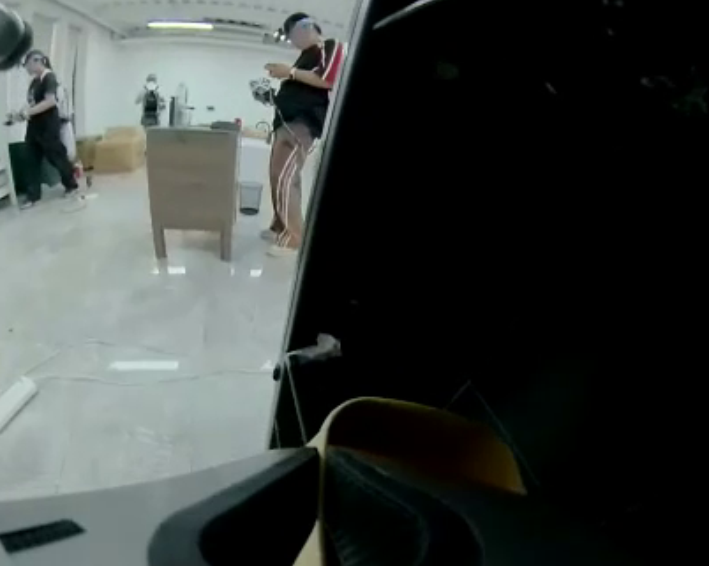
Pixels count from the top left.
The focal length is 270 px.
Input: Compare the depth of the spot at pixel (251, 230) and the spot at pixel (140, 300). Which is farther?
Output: the spot at pixel (251, 230)
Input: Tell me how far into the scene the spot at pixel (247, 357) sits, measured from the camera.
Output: 0.97 m
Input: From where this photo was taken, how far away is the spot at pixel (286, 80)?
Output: 1.40 m
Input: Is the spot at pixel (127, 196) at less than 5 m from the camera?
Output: yep
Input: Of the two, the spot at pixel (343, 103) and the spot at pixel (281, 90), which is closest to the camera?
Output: the spot at pixel (343, 103)
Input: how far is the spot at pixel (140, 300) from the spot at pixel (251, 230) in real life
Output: 1.09 m
